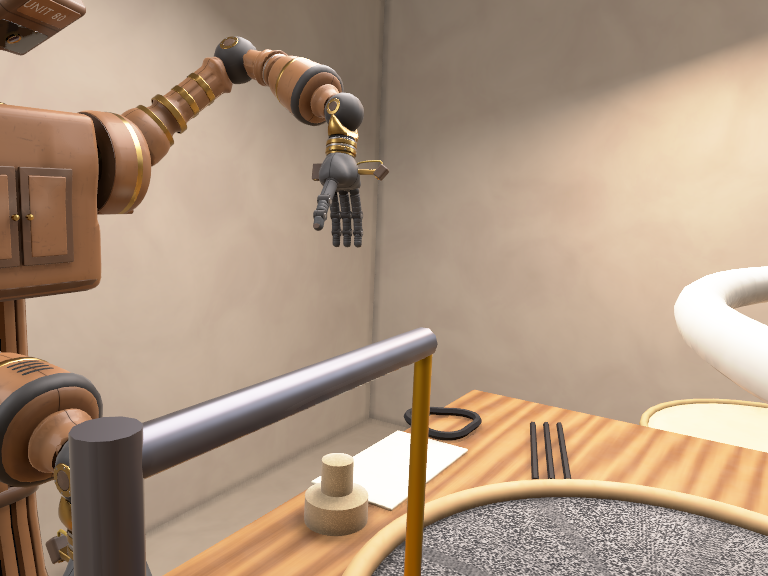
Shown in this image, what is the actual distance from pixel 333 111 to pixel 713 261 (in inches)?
84.05

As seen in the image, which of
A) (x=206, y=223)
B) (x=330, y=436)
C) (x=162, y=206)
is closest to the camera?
(x=162, y=206)

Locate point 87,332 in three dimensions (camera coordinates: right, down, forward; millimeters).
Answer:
(-990, 149, 2161)

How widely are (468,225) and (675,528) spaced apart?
2231 mm

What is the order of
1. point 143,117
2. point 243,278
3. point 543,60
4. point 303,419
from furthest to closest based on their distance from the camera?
point 303,419 > point 543,60 > point 243,278 > point 143,117

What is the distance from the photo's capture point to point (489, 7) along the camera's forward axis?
122.86 inches

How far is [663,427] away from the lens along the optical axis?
1.838 meters

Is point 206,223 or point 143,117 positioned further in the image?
point 206,223

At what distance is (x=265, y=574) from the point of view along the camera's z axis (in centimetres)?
104.8

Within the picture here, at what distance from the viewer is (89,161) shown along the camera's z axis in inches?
46.10

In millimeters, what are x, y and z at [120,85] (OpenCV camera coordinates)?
(-879, -675, 2157)

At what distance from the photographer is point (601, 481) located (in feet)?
4.398

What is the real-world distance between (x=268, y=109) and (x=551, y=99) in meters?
1.303

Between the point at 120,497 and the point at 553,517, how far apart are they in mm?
1076

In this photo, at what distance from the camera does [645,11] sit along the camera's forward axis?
9.064 feet

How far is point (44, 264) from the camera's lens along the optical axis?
1.128 m

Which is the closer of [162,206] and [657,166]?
[162,206]

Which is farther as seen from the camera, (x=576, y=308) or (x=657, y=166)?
(x=576, y=308)

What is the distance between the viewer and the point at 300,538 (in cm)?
115.7

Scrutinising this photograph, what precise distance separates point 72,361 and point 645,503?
1.765 metres

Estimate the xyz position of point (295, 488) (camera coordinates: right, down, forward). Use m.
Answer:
(-0.394, 0.891, 2.877)

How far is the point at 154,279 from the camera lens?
236.7cm

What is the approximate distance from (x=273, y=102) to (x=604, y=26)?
4.901 feet
